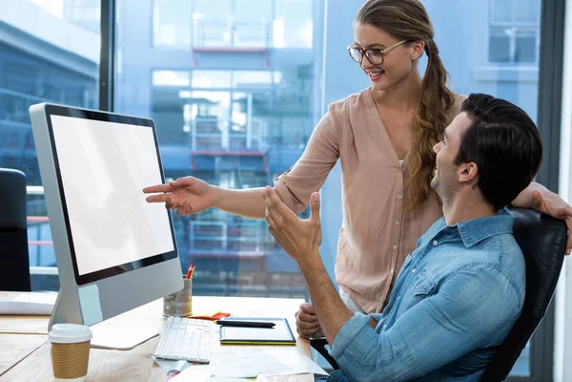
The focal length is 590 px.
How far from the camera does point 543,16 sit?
3.18 metres

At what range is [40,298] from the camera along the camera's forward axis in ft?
5.98

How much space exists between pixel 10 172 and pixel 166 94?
1223 mm

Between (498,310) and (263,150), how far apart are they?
2.25m

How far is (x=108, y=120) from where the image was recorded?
56.9 inches

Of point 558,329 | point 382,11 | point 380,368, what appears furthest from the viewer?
point 558,329

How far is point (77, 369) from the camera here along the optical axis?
1118mm

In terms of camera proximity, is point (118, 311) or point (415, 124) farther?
point (415, 124)

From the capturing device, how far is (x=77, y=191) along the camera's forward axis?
1266 mm

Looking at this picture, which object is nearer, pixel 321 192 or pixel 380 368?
pixel 380 368

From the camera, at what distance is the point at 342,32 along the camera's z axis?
124 inches

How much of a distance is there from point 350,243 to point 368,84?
1.41 m

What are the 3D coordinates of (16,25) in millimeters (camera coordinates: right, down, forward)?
(-1488, -914, 3248)

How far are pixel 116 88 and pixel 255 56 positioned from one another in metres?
0.78

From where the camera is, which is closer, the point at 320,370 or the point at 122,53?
the point at 320,370

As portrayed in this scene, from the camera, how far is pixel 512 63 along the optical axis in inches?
127

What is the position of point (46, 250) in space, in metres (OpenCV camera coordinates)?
(-1.35, 0.33, 3.30)

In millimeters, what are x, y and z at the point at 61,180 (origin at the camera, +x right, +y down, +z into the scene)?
(-463, -21, 1213)

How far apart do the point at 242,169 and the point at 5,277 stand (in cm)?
144

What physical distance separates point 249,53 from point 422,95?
1.58 metres

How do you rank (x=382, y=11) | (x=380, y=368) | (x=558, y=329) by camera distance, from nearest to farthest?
1. (x=380, y=368)
2. (x=382, y=11)
3. (x=558, y=329)

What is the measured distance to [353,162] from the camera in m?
1.94

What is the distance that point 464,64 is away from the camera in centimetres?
320
